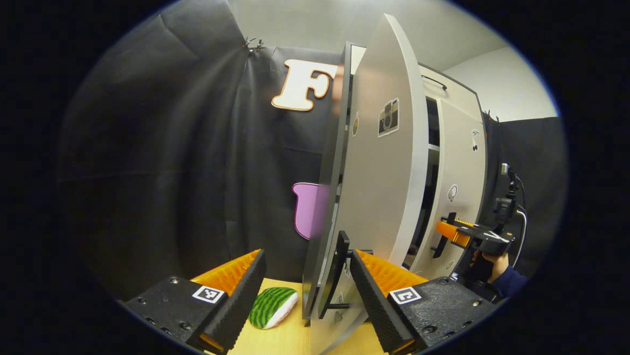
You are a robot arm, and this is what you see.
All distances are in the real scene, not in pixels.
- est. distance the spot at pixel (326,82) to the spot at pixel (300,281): 104 centimetres.
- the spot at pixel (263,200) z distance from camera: 65 centimetres.
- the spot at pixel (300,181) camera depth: 66 centimetres.
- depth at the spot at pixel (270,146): 64 centimetres.
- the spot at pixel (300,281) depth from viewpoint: 70 centimetres.
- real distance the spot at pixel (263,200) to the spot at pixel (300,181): 17 centimetres.
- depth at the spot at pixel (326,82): 63 centimetres.
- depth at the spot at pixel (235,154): 60 centimetres.
